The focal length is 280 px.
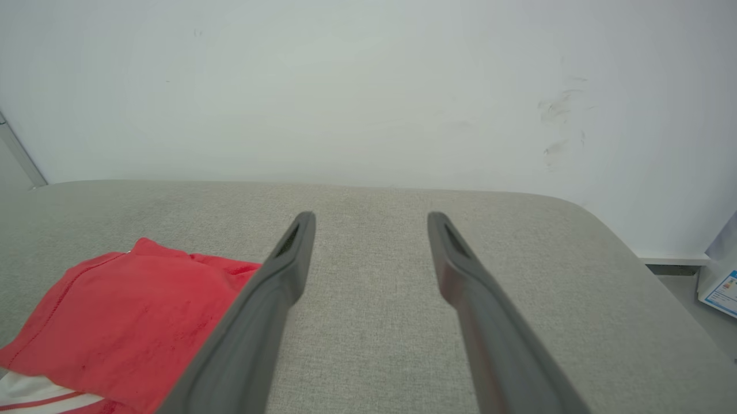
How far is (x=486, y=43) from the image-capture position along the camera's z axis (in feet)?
1.727

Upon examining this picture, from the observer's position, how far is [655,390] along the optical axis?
0.701ft

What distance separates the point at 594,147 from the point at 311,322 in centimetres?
69.2

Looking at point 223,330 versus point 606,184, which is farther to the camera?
point 606,184

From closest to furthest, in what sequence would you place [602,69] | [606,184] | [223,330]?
[223,330] < [602,69] < [606,184]

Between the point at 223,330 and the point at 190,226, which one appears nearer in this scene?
the point at 223,330

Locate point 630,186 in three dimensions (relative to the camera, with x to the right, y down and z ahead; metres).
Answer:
(0.622, -0.038, 0.638)

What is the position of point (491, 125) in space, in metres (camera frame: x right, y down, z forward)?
(0.270, -0.167, 0.604)

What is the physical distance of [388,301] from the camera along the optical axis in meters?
0.285

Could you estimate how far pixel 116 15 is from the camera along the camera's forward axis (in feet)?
1.827

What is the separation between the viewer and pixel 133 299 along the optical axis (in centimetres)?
23.6

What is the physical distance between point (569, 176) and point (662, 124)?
20.2 cm

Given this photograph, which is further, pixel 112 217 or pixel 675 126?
pixel 675 126

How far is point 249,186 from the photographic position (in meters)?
0.515

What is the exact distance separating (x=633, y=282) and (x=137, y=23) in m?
0.949

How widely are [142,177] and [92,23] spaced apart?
378 mm

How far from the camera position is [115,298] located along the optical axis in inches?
9.31

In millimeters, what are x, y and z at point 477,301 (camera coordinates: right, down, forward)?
(28, 25, 71)

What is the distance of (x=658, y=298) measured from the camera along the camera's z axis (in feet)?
0.952

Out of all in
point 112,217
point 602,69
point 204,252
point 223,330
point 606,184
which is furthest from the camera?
point 606,184

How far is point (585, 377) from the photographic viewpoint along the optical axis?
0.736ft

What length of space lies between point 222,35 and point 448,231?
2.174ft

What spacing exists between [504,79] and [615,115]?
0.253m
